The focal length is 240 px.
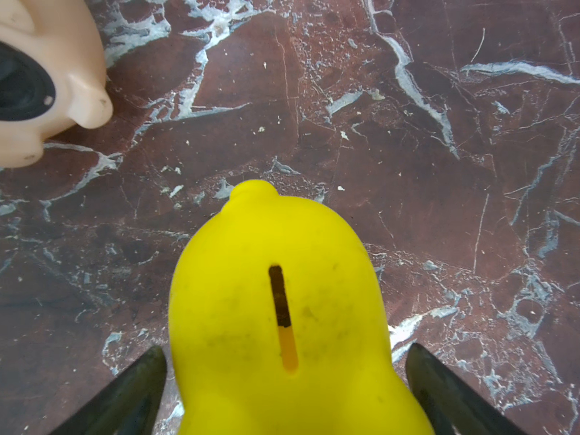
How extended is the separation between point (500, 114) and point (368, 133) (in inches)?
4.56

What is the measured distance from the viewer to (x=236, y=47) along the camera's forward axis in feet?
0.644

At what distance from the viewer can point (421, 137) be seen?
0.655ft

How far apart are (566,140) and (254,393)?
299mm

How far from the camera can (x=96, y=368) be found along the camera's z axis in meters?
0.161

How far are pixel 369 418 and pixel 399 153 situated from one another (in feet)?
0.571

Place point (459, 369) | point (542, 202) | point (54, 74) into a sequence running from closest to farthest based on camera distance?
point (54, 74) → point (459, 369) → point (542, 202)

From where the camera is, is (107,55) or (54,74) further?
(107,55)

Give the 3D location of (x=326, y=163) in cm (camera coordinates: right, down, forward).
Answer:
(2.8, -3.9, 19.1)

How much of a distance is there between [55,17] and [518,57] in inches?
13.08

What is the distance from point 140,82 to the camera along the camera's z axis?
0.187 m

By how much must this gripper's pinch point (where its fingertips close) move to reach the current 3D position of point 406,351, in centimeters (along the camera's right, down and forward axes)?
(8.6, 4.0, 8.3)

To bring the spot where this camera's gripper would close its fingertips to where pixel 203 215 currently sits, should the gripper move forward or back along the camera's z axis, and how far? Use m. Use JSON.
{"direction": "forward", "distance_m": 0.083}

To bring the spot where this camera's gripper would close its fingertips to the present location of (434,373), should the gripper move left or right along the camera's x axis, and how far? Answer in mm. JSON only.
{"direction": "right", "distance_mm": 48}

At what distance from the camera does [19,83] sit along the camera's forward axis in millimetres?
123

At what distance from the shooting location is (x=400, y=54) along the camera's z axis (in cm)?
20.7

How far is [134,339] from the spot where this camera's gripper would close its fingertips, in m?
0.129

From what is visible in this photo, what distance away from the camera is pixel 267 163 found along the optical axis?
0.187m

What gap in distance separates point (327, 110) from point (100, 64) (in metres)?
0.155

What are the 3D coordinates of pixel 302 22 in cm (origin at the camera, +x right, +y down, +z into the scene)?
(1.0, -15.3, 20.4)

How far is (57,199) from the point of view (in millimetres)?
172

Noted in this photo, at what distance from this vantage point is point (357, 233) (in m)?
0.186

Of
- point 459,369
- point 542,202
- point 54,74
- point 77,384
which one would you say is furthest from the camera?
point 542,202

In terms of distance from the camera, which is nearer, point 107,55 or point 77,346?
point 77,346

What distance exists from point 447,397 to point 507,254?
0.572 ft

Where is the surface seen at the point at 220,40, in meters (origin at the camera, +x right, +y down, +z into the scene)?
(-0.057, -0.135, 0.196)

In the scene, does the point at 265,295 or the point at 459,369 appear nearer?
the point at 265,295
